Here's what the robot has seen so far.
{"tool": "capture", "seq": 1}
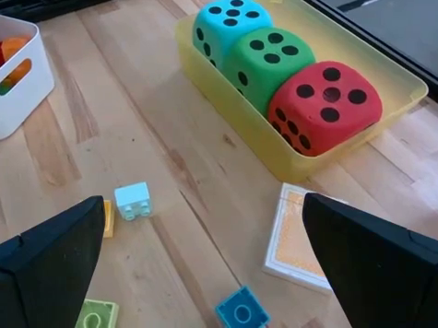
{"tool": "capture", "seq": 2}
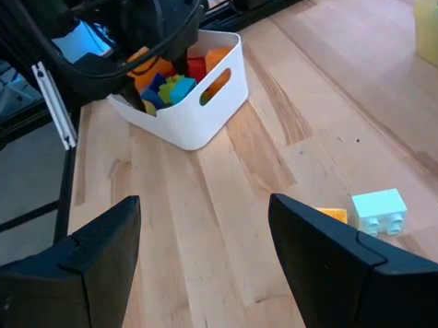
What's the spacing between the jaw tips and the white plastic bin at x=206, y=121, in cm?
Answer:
roughly 24.1 cm
